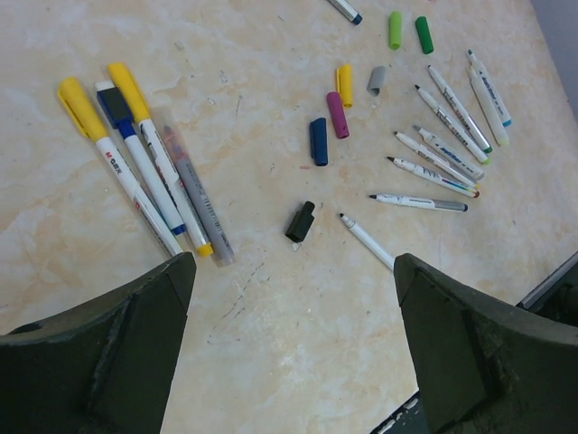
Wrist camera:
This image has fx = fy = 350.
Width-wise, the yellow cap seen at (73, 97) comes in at 15 mm.
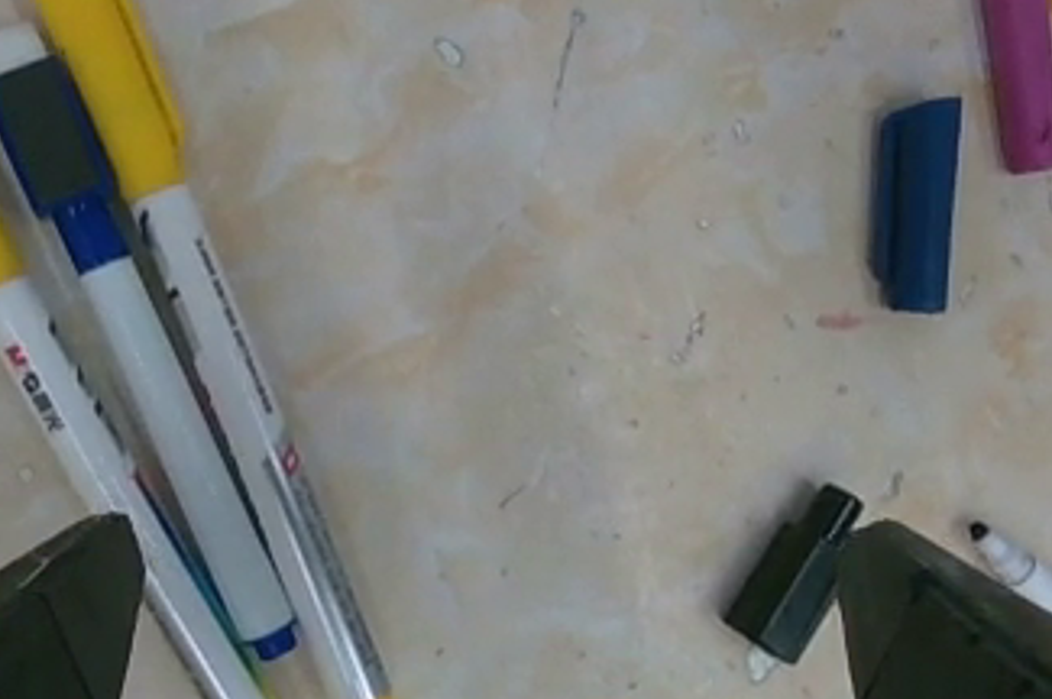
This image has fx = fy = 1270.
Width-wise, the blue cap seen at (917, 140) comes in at 15 mm.
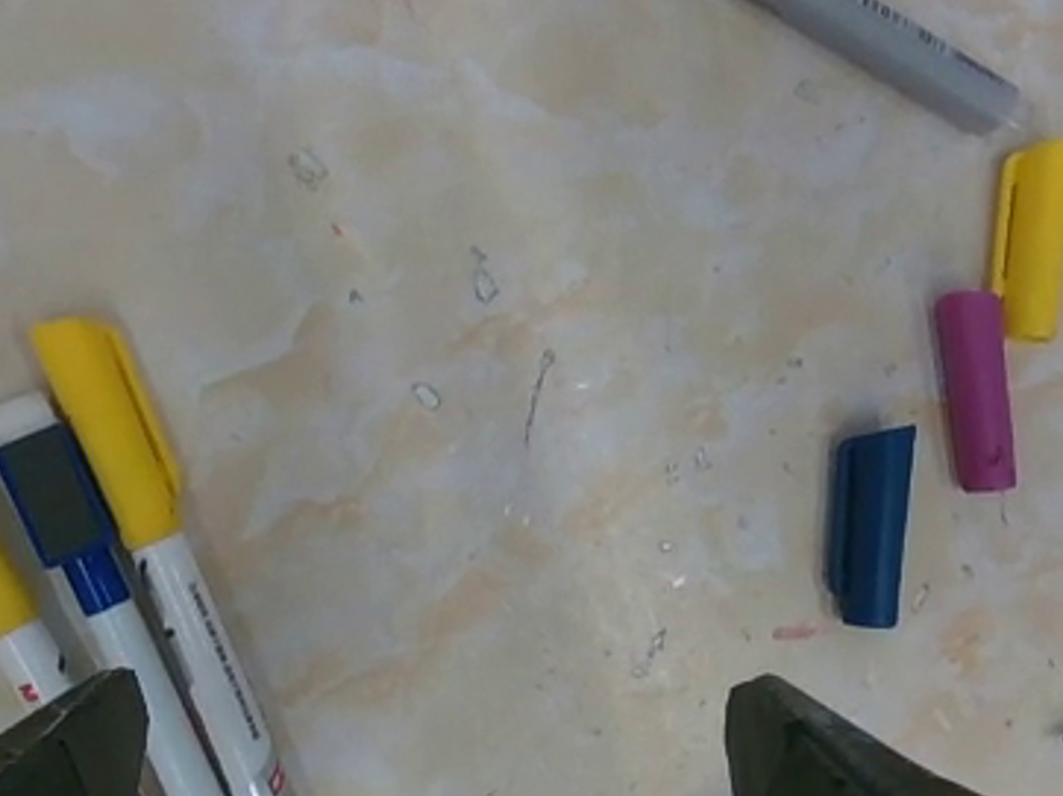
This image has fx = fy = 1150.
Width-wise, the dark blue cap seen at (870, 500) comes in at 15 mm.
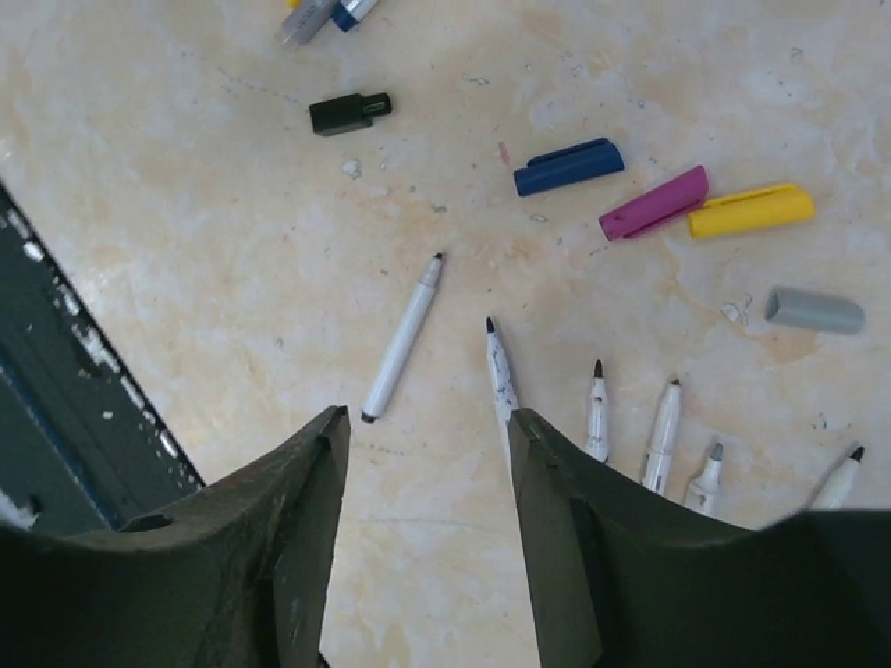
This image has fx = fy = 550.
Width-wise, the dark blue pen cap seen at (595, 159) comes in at 14 mm.
